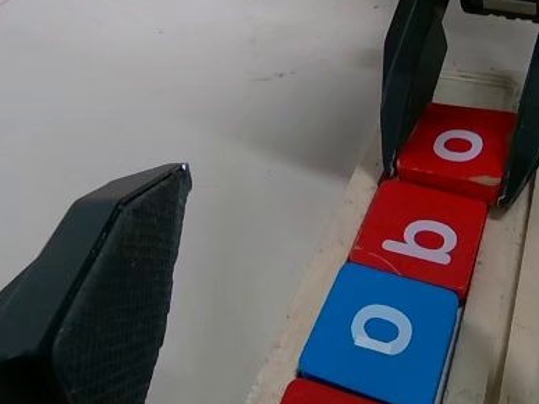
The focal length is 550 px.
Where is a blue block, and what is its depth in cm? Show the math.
Pixel: (385, 325)
Edges: (321, 313), (445, 359)
Size in pixels = √((445 - 321)² + (359 - 313)²) = 132 px
Actual size ≈ 3.0 cm
Distance from the camera = focal length · actual size / size in pixels = 550 · 3.0 / 132 = 12.5 cm
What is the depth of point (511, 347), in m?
0.124
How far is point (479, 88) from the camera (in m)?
0.194
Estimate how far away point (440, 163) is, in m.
0.158
